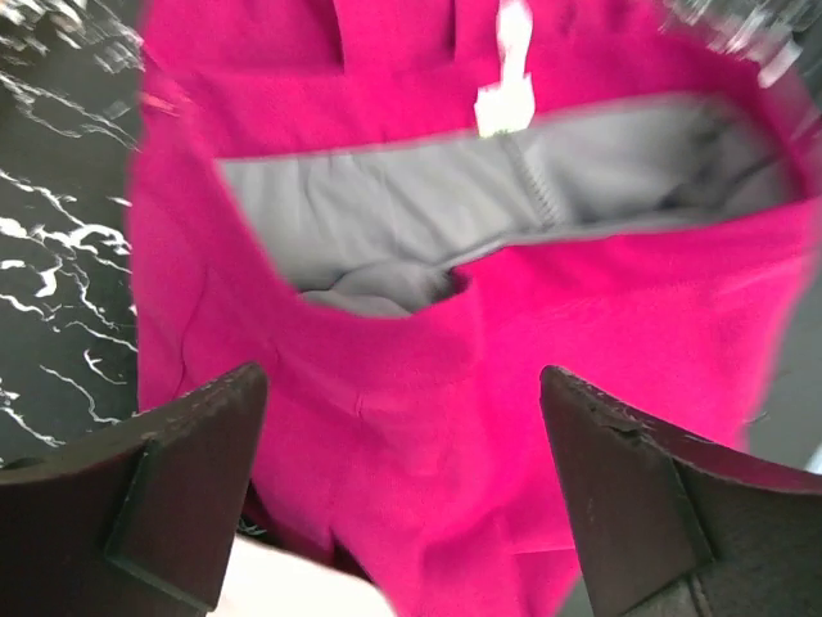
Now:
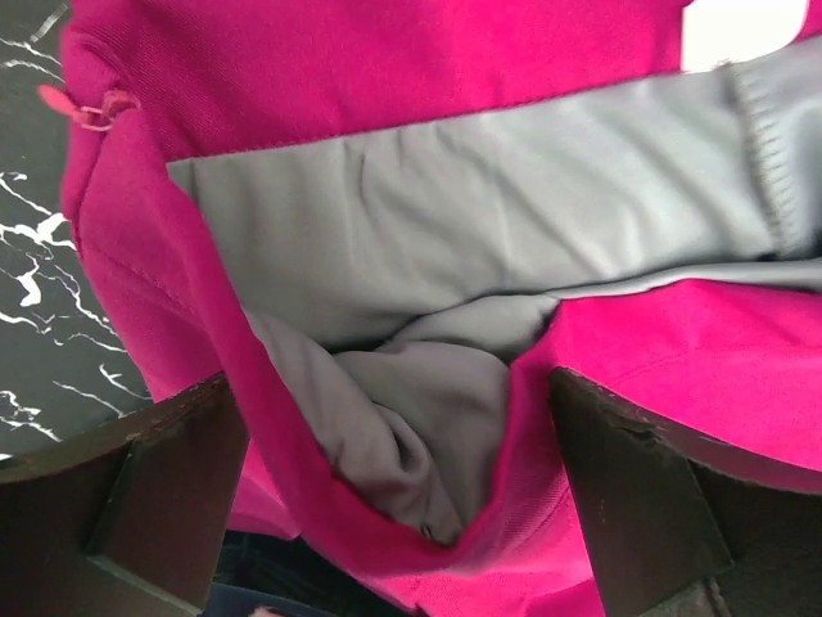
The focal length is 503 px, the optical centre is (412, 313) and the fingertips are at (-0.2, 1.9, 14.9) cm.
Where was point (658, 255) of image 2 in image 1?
[485, 232]
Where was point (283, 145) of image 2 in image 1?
[262, 156]
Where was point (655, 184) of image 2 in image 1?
[481, 190]
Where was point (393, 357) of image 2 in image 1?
[340, 296]
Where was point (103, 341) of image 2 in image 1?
[94, 328]
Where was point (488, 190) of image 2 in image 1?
[382, 190]
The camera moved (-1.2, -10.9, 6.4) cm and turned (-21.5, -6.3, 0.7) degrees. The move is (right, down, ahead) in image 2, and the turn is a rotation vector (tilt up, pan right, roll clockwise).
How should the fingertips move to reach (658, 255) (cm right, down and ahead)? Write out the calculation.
Same point in image 1: (485, 232)
Lens distortion: small
With the camera's turn undone = (485, 232) rotated by (21.5, 6.3, -0.7) degrees = (556, 8)
Shift in y = 8 - 255 = -247 px
Pixels from centre = 8 - 313 = -305 px
Depth = (focal length × move down - pixels from centre × move ahead) / shift = (503 × (-10.9) - (-305) × 6.4) / (-247) = (-5482.7 - (-1952)) / (-247) = -3530.7 / (-247) = 14.3 cm
Right of the camera = (x - centre x) × depth / focal length = (658 - 412) × 14.3 / 503 = 7.0 cm
Down from the camera = (y - centre y) × depth / focal length = (255 - 313) × 14.3 / 503 = -1.6 cm
Offset = (right, down, depth) - fingertips = (7.0, -1.6, 14.3) - (-0.2, 1.9, 14.9) = (7.2, -3.5, -0.6) cm
Would closing now pinch that exact spot? no
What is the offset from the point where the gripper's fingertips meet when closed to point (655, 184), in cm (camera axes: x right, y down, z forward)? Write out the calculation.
Same point in image 1: (481, 190)
Lens distortion: small
With the camera's turn undone = (481, 190) rotated by (21.5, 6.3, -0.7) degrees = (555, -51)
Shift in y = -51 - 184 = -235 px
Pixels from centre = -51 - 313 = -364 px
Depth = (focal length × move down - pixels from centre × move ahead) / shift = (503 × (-10.9) - (-364) × 6.4) / (-235) = (-5482.7 - (-2329.6)) / (-235) = -3153.1 / (-235) = 13.4 cm
Right of the camera = (x - centre x) × depth / focal length = (655 - 412) × 13.4 / 503 = 6.5 cm
Down from the camera = (y - centre y) × depth / focal length = (184 - 313) × 13.4 / 503 = -3.4 cm
Offset = (right, down, depth) - fingertips = (6.5, -3.4, 13.4) - (-0.2, 1.9, 14.9) = (6.7, -5.3, -1.5) cm
Would closing now pinch that exact spot? no
